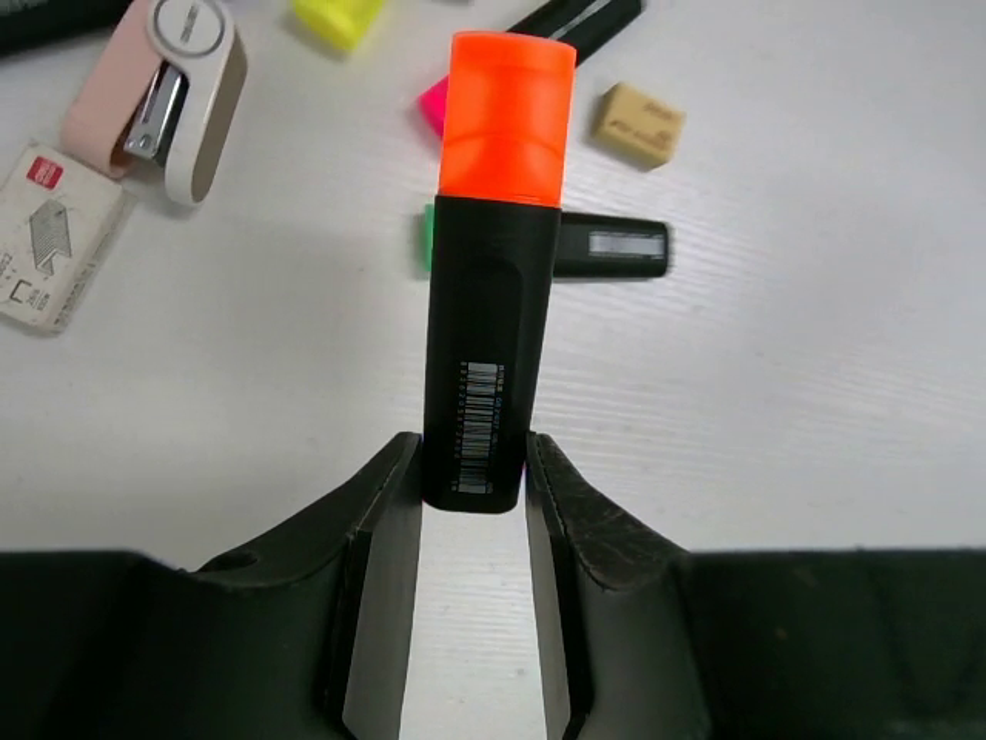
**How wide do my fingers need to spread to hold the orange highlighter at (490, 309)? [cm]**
2.6 cm

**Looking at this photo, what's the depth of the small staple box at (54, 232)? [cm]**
19.2 cm

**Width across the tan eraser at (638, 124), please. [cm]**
2.5 cm

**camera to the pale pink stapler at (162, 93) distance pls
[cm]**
19.2 cm

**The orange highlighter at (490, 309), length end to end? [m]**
0.102 m

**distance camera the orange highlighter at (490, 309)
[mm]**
130 mm

